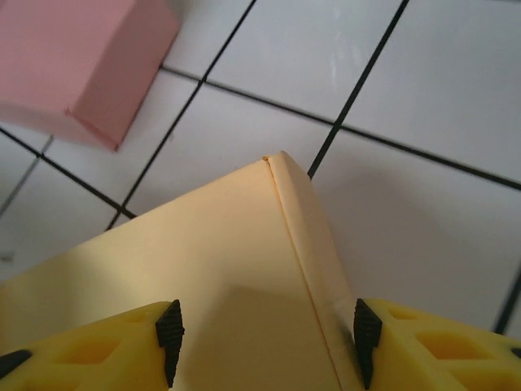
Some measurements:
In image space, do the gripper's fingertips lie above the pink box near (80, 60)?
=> No
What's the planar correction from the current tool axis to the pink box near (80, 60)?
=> Left 0.113 m and up 0.061 m
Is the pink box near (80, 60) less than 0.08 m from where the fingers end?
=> No
